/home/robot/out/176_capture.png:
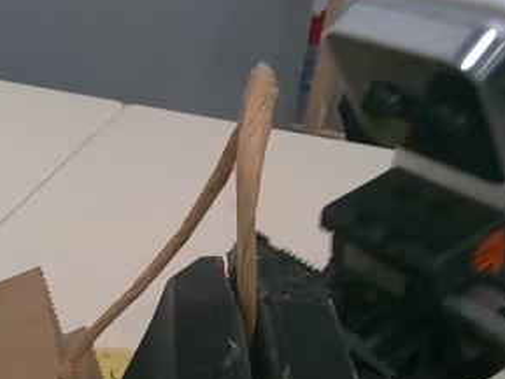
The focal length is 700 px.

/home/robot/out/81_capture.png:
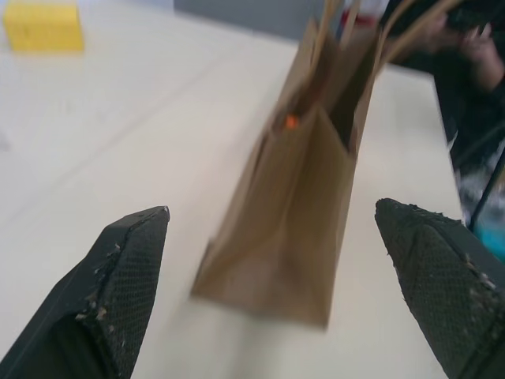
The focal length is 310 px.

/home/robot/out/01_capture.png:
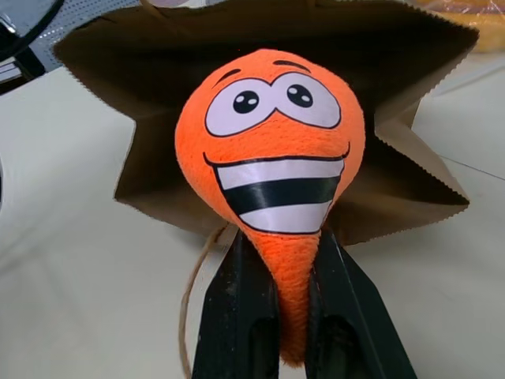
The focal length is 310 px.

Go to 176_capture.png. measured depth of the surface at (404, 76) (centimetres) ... 13.8
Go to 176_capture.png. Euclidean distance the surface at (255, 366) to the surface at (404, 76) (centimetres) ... 8.4
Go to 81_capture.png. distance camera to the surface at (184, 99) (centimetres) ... 43.0
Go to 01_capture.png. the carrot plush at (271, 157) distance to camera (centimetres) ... 7.5
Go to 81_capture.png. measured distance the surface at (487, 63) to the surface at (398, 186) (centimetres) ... 85.2
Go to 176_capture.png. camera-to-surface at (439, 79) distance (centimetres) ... 13.3
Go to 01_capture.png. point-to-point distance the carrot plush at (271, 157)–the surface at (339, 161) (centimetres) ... 1.9
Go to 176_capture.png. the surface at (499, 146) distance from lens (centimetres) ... 14.1
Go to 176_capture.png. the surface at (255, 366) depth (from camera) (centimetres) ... 6.9
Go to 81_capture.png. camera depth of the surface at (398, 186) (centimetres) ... 35.5
